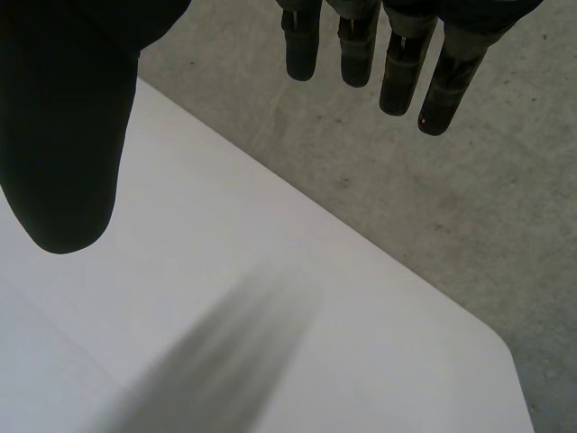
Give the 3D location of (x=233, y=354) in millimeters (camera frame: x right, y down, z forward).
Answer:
(-51, 139, 351)

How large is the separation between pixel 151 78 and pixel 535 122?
0.779m

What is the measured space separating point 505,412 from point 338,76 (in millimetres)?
606

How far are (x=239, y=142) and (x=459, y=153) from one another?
17.47 inches

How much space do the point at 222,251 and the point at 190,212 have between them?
0.080 metres

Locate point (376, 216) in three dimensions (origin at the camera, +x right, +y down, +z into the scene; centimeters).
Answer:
(18.4, 0.5, 72.0)

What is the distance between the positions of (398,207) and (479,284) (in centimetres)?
21.5

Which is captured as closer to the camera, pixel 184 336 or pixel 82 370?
pixel 82 370

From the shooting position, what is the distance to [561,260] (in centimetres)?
61.8

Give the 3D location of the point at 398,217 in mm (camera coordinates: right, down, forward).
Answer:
(224, 9, 705)

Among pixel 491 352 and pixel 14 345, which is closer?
pixel 14 345

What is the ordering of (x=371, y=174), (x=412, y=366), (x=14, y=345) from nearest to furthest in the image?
(x=14, y=345) < (x=412, y=366) < (x=371, y=174)

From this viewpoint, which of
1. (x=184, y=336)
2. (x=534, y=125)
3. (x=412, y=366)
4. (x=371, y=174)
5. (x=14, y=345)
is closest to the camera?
(x=14, y=345)

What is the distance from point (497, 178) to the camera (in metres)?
0.619

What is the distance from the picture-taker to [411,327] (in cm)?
54.6

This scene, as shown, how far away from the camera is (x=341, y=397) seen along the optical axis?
1.228ft

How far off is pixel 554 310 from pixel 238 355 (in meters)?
0.617

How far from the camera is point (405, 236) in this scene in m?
0.710

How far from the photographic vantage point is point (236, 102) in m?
0.764

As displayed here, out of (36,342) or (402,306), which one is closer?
(36,342)

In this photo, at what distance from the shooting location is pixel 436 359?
20.33 inches

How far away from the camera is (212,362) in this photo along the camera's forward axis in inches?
13.12

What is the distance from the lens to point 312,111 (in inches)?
27.88
